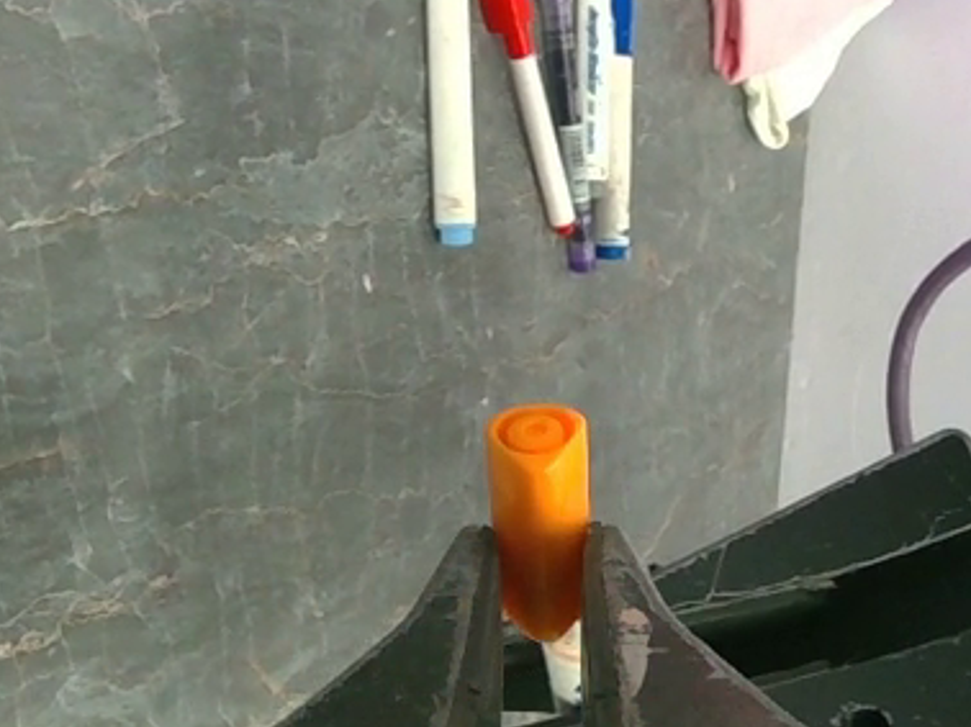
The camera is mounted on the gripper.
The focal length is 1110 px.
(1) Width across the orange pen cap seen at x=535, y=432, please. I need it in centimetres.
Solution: 1.1
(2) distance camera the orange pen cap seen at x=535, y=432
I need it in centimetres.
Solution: 13.1
